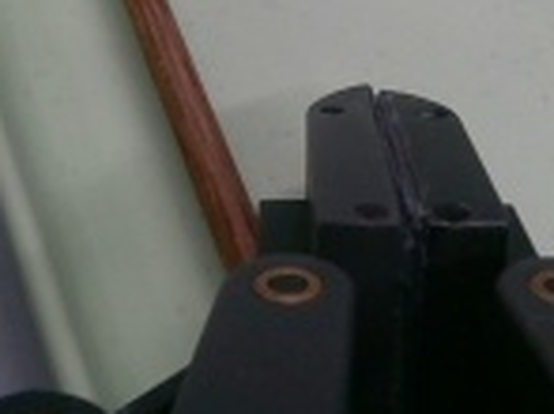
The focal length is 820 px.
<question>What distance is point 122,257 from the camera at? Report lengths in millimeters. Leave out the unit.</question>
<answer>107</answer>
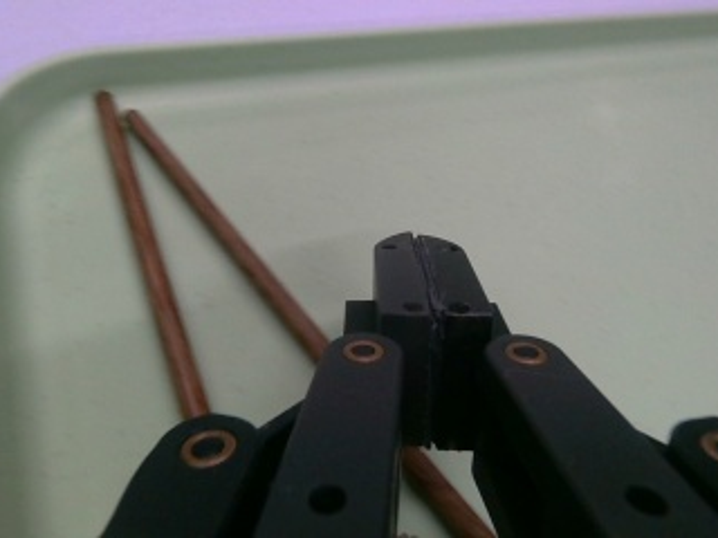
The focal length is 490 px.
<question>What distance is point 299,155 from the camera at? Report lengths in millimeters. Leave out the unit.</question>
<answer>137</answer>
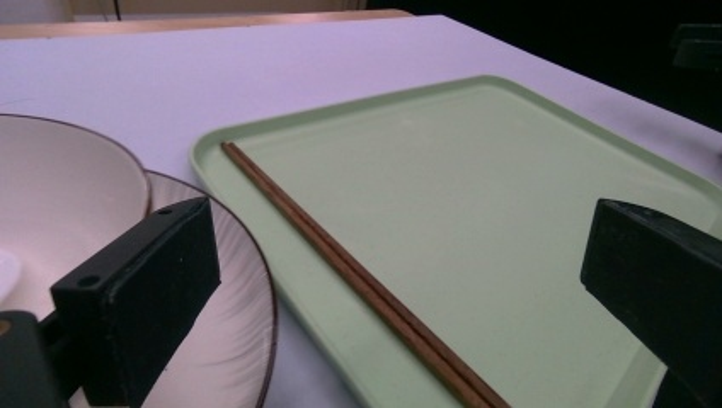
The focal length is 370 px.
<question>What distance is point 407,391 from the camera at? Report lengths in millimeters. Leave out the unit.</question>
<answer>154</answer>
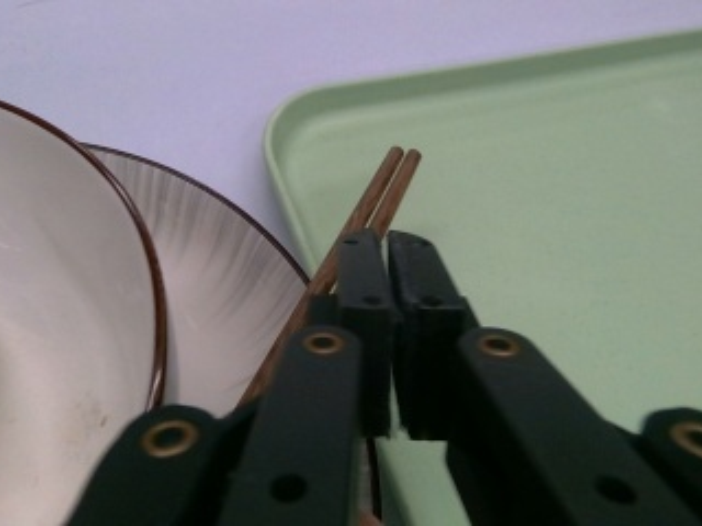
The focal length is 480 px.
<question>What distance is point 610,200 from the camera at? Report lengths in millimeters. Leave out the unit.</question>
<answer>189</answer>
